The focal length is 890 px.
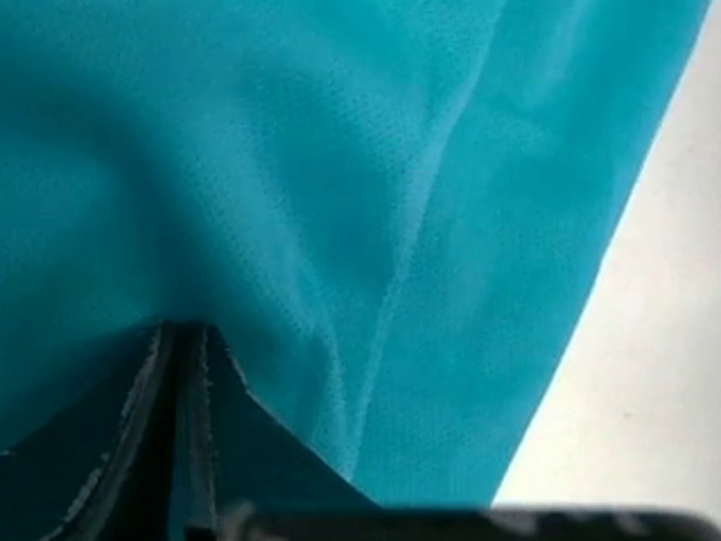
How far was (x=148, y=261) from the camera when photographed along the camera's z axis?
0.466ft

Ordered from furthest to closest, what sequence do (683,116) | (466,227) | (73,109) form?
(683,116) > (466,227) > (73,109)

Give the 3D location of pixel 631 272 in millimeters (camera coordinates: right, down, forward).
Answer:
(68, 0, 240)

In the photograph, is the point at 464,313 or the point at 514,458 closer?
the point at 464,313

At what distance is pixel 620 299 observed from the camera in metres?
0.240

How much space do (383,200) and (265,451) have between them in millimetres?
89

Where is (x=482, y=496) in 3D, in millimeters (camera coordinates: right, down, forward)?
(28, 53, 219)

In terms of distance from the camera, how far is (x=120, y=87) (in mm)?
130

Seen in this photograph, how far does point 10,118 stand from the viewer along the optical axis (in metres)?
0.123

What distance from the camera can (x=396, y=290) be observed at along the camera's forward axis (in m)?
0.184

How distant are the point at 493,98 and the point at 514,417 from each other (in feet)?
0.249

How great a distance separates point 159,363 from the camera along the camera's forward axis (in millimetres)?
118

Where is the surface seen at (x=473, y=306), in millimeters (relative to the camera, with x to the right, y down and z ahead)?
(24, 8, 201)

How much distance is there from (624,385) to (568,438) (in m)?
0.024

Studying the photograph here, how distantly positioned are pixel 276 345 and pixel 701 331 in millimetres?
155

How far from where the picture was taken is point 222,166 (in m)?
0.145

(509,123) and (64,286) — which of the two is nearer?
(64,286)

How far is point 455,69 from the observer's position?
0.179m

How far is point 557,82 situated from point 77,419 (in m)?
0.142

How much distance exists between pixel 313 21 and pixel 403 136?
0.031 meters

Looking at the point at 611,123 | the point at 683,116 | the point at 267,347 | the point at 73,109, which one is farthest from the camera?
the point at 683,116

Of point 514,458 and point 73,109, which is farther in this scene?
point 514,458

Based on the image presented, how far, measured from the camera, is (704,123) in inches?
9.62
